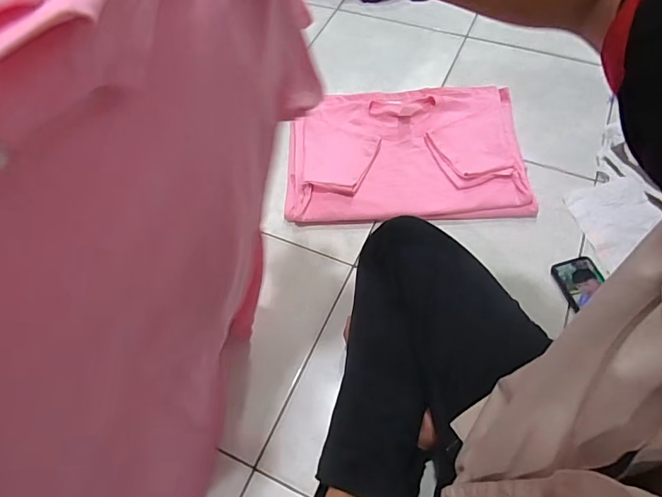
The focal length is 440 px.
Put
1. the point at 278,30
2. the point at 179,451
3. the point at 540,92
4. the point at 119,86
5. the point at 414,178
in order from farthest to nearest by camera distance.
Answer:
the point at 540,92
the point at 414,178
the point at 179,451
the point at 278,30
the point at 119,86

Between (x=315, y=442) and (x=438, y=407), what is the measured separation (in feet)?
0.791

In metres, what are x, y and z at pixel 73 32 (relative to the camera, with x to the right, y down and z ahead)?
(-0.133, -0.111, 0.228)

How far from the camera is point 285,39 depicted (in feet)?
1.425

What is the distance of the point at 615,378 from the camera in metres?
0.256

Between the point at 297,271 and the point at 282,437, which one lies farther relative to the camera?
the point at 297,271

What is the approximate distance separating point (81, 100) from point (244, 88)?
0.167 m

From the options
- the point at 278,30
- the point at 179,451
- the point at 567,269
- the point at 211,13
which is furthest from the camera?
the point at 567,269

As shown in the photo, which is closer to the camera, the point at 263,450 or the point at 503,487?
the point at 503,487

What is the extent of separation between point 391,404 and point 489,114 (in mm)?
722

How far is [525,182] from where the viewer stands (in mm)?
910

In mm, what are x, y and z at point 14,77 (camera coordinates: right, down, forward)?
(-158, -85, 220)

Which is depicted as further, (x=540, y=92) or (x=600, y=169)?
(x=540, y=92)

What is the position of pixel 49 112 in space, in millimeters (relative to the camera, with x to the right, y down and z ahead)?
(-153, -74, 239)

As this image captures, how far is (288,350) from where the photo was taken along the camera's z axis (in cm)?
79.7

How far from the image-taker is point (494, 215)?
91.3 centimetres

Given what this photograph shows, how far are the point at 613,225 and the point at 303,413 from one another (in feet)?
2.373

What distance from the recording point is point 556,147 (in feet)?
3.313

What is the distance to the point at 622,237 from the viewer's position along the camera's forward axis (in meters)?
0.873

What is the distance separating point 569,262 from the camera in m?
0.844

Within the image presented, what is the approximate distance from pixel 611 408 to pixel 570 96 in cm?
105.0

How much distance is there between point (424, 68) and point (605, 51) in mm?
986

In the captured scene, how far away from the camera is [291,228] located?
931 millimetres
